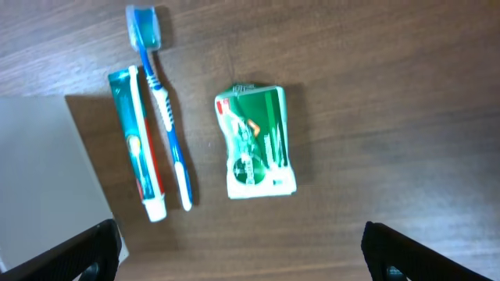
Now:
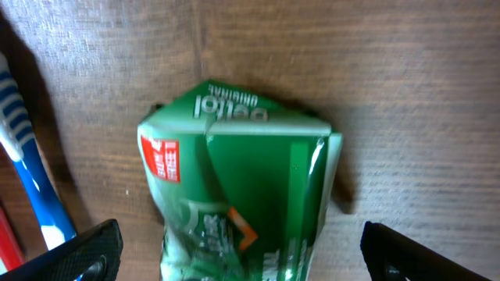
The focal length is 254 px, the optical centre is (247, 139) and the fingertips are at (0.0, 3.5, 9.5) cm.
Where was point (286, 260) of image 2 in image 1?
[272, 137]
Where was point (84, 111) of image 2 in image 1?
[192, 109]
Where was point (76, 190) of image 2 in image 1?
[187, 148]
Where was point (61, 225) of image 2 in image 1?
[182, 163]
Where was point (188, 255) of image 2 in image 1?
[236, 146]
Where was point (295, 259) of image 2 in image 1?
[276, 136]
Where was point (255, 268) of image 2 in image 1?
[261, 143]
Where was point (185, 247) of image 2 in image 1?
[235, 143]
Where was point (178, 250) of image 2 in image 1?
[233, 147]
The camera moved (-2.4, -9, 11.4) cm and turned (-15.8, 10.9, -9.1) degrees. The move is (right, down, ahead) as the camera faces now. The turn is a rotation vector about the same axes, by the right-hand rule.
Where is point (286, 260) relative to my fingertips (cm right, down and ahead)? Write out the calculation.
Same point in image 1: (272, 137)
Lens distortion: small
Without the rotation = (272, 137) rotated by (15.8, -10.9, 9.1) degrees = (229, 65)
Shift in y = 65 − 260 = -195 px
Pixels from centre = 65 − 139 = -74 px
Depth = (focal length × move down − pixels from centre × move ahead) ÷ shift = (254 × (-9) − (-74) × 11.4) ÷ (-195) = (-2286 − (-843.6)) ÷ (-195) = -1442.4 ÷ (-195) = 7.4 cm
Right of the camera = (x − centre x) × depth ÷ focal length = (286 − 247) × 7.4 ÷ 254 = 1.1 cm
Down from the camera = (y − centre y) × depth ÷ focal length = (260 − 139) × 7.4 ÷ 254 = 3.5 cm
From the fingertips = (right, down, depth) − fingertips = (1.1, 3.5, 7.4) − (0.0, 3.5, 9.5) = (1.1, 0.0, -2.1) cm
Between the fingers? yes
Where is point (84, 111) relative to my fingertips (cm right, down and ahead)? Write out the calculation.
Same point in image 1: (192, 109)
Lens distortion: small
Without the rotation = (192, 109) rotated by (15.8, -10.9, 9.1) degrees = (144, 15)
Shift in y = 15 − 111 = -96 px
Pixels from centre = 15 − 139 = -124 px
Depth = (focal length × move down − pixels from centre × move ahead) ÷ shift = (254 × (-9) − (-124) × 11.4) ÷ (-96) = (-2286 − (-1413.6)) ÷ (-96) = -872.4 ÷ (-96) = 9.1 cm
Right of the camera = (x − centre x) × depth ÷ focal length = (84 − 247) × 9.1 ÷ 254 = -5.8 cm
Down from the camera = (y − centre y) × depth ÷ focal length = (111 − 139) × 9.1 ÷ 254 = -1.0 cm
From the fingertips = (right, down, depth) − fingertips = (-5.8, -1.0, 9.1) − (0.0, 3.5, 9.5) = (-5.8, -4.5, -0.4) cm
Between the fingers? no
